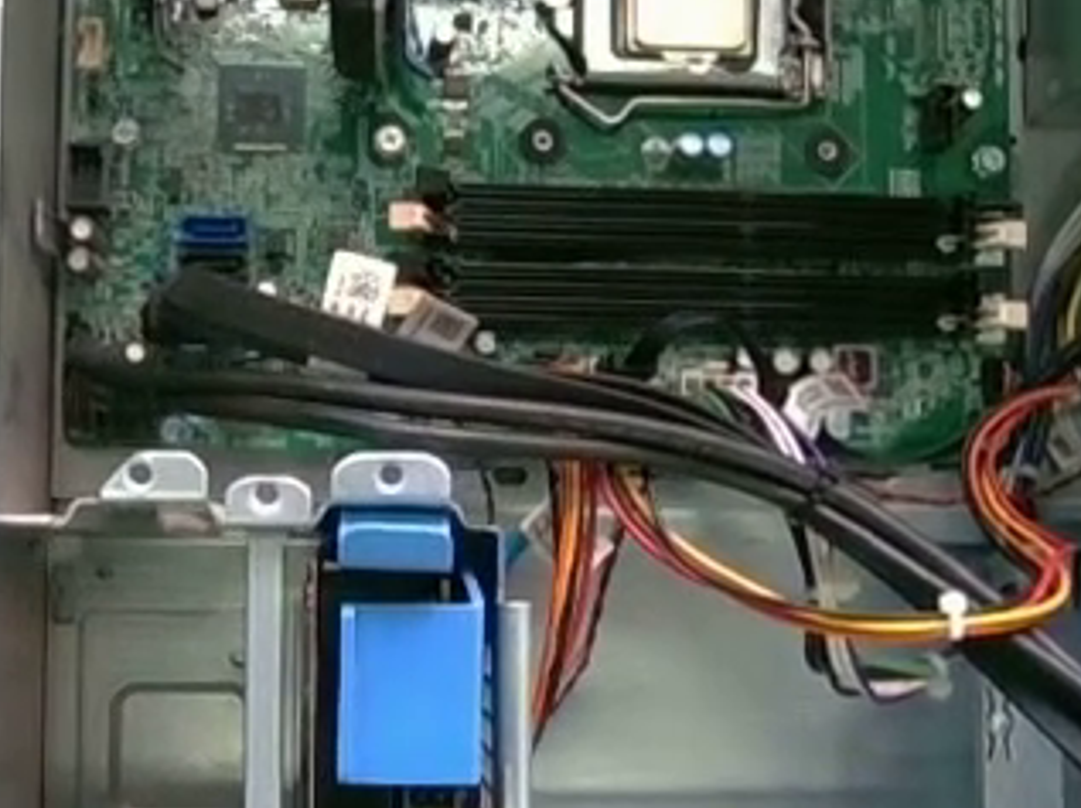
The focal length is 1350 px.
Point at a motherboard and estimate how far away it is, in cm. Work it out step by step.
Pixel: (540, 1)
Endpoints: (66, 54), (1007, 54)
Apparent span = 1007 − 66 = 941 px
Physical span ≈ 24.4 cm
Depth = focal length × physical span ÷ apparent span = 1350 × 24.4 ÷ 941 = 35.0 cm
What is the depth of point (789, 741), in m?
0.357
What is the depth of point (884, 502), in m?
0.340
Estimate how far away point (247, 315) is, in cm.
27.4
